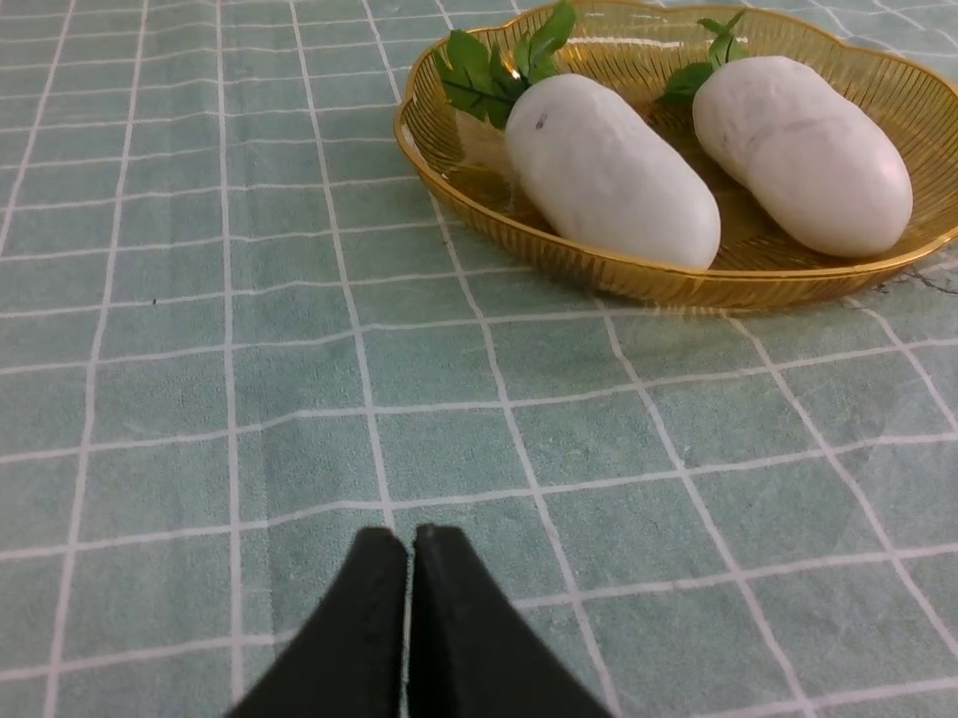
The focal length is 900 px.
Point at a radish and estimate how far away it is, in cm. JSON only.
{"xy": [616, 190], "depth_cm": 32.8}
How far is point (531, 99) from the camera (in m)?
0.376
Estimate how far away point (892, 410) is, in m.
0.302
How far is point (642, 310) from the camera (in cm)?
34.1
